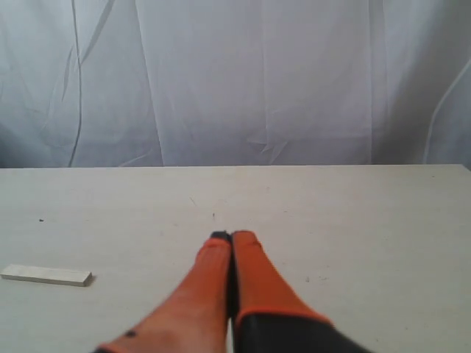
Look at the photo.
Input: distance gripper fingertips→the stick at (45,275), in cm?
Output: 41.2 cm
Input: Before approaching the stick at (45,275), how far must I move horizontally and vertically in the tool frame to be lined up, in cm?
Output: left: 22.5 cm, down: 21.4 cm
